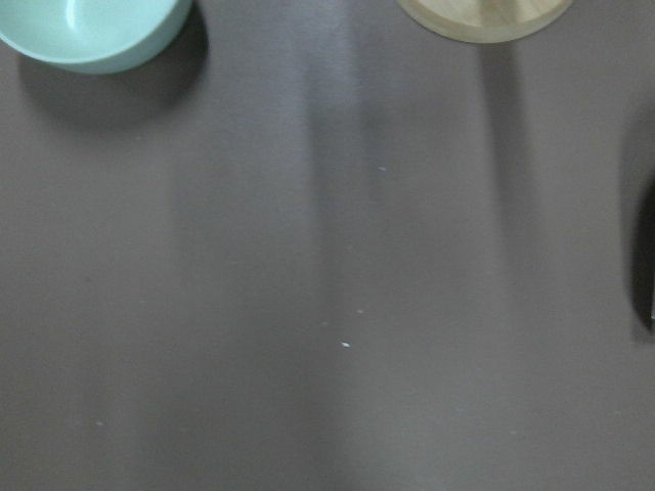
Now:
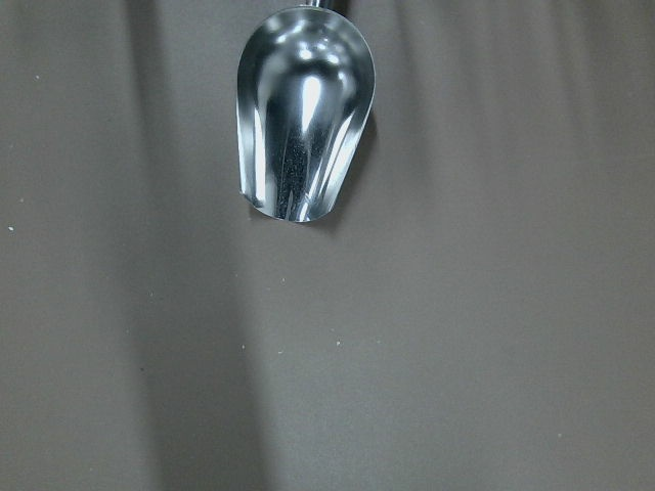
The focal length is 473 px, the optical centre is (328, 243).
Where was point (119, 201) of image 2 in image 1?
[479, 316]
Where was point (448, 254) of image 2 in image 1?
out of view
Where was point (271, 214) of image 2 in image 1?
out of view
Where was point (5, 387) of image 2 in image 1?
out of view
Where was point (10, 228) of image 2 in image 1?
[349, 345]
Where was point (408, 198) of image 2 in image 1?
out of view
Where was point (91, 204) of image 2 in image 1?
[446, 319]
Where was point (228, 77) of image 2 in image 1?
[607, 176]
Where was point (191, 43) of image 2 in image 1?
[563, 136]
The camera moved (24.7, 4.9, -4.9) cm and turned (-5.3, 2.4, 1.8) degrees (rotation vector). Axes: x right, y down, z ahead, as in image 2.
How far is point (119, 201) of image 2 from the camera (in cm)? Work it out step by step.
In image 1: (479, 316)
Lens distortion: small
Without the rotation = (479, 316) rotated by (5.3, -2.4, -1.8) degrees = (458, 267)
Shift in x = 458 - 119 = 339 px
Pixels from centre = 458 - 328 = 130 px
Depth = (focal length * move right - pixels from centre * move ahead) / shift = (473 * 24.7 - 130 * (-4.9)) / 339 = (11683.1 - (-637)) / 339 = 12320.1 / 339 = 36.3 cm
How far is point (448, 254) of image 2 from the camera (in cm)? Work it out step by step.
In image 1: out of view, so can't triangulate
Estimated depth ≈ 36.5 cm
